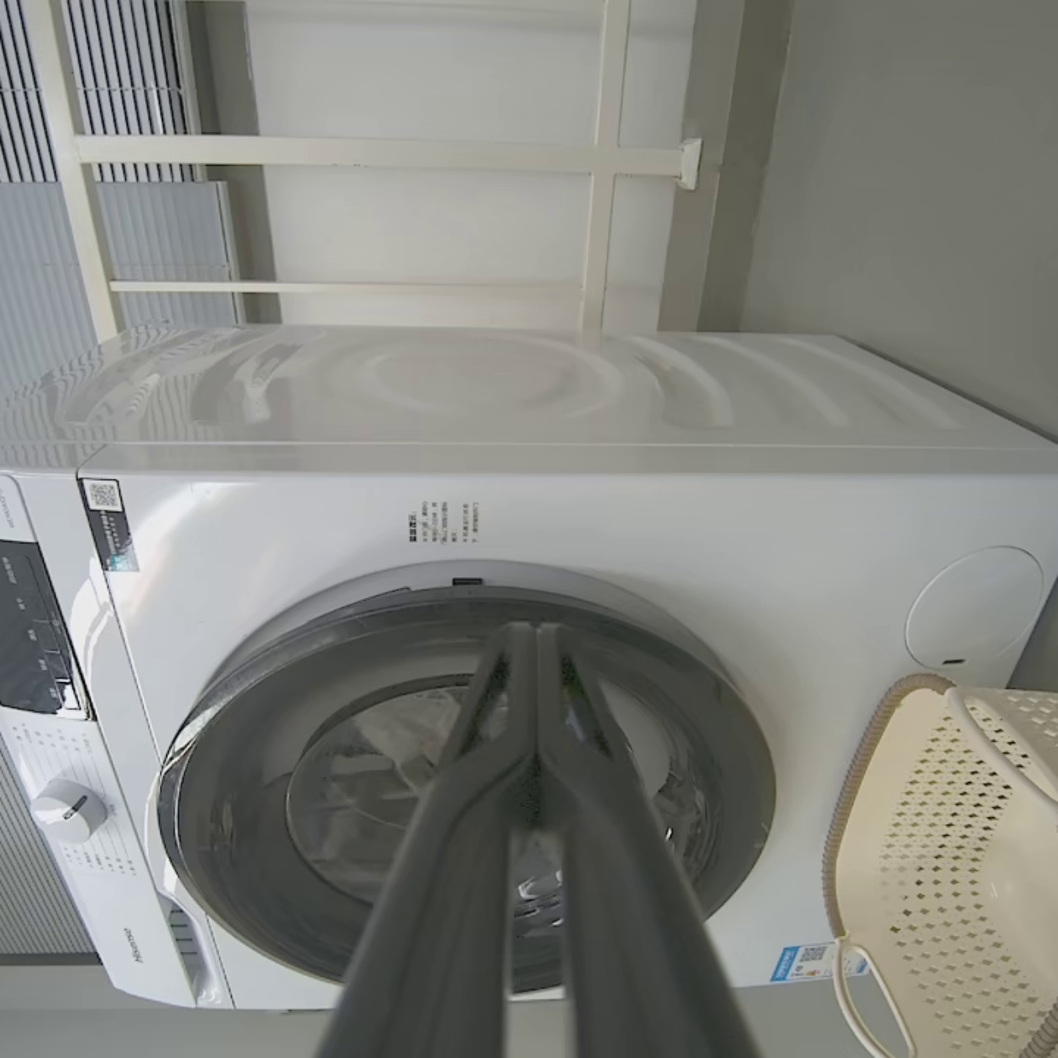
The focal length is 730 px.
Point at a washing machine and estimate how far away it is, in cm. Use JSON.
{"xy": [250, 519], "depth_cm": 44.4}
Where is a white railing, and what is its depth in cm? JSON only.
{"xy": [603, 159], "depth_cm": 102.0}
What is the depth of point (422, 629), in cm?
44.1
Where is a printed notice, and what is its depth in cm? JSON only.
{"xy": [445, 519], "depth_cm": 45.2}
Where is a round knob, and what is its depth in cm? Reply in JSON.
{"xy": [66, 810], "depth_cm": 54.5}
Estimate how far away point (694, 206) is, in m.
1.061
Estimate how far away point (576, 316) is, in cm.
115.3
